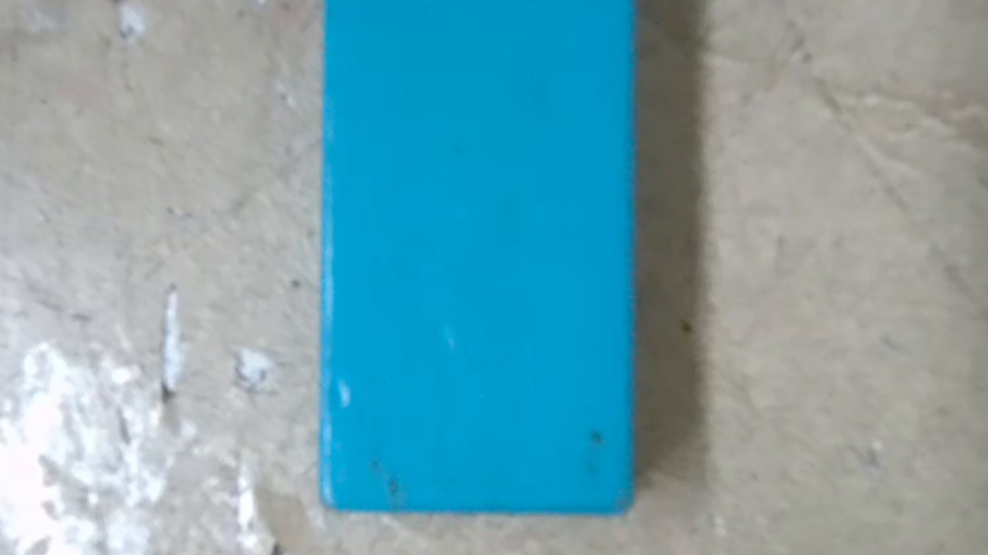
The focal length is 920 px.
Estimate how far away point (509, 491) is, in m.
0.083
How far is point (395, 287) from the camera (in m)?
0.085
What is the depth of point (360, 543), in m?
0.099
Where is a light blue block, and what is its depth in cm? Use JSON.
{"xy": [478, 281], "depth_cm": 8.4}
